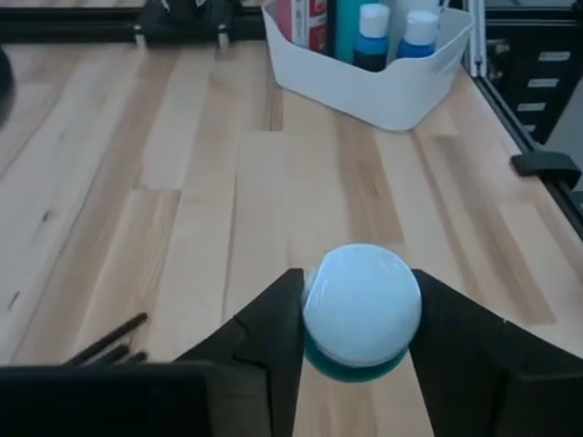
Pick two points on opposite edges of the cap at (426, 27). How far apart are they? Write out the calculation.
Real span ≈ 2.8 cm
Opposite edges: (406, 27), (438, 27)
Span in the image = 438 - 406 = 32 px
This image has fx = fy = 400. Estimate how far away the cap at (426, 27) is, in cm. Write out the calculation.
Depth = focal length · real span / span in the image = 400 · 2.8 / 32 = 35.0 cm
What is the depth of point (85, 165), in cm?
35.9
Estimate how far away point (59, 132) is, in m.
0.392
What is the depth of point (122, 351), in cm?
23.8
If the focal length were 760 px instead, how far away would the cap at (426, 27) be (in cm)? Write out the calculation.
Depth = focal length · real span / span in the image = 760 · 2.8 / 32 = 66.5 cm
